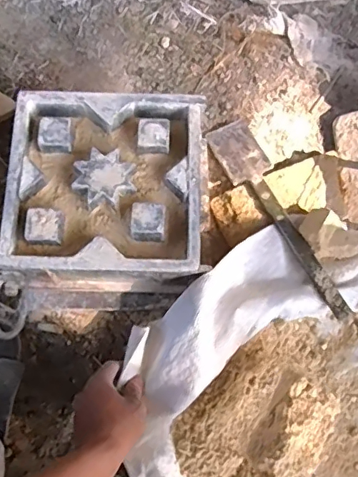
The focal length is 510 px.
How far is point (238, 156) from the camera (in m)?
0.739
